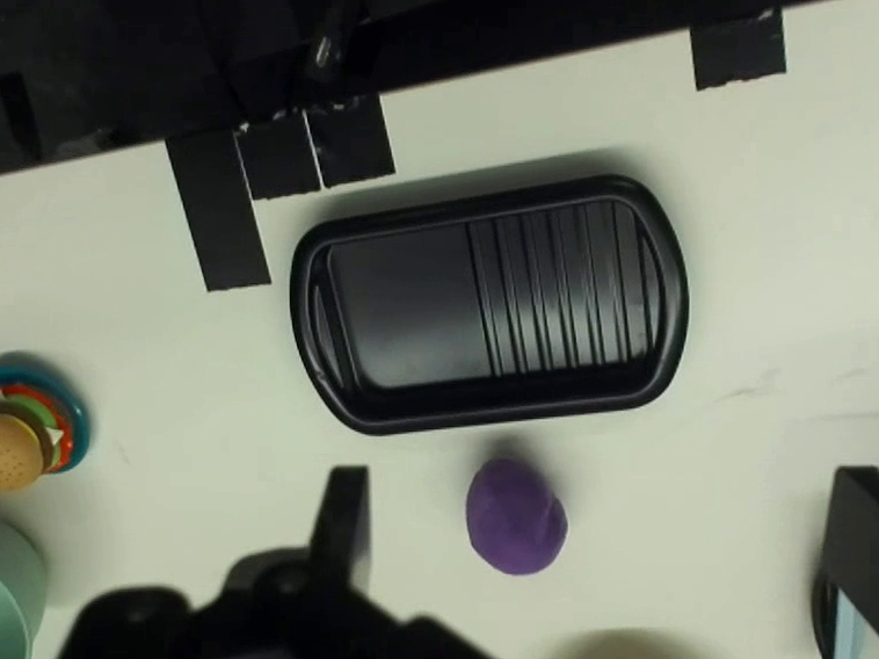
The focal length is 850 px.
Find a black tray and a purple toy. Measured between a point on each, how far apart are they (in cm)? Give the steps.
Black tray: pixel (488, 309), depth ≈ 57.7 cm
Purple toy: pixel (514, 508), depth ≈ 58.2 cm
Offset in the image plane ≈ 13.7 cm
Depth offset = 58.2 − 57.7 = 0.5 cm
Distance = √(offset in the image plane² + depth offset²) = √(13.7² + 0.5²) = 13.7 cm
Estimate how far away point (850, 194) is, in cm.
51.0
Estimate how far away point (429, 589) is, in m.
0.690
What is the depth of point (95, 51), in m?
1.395
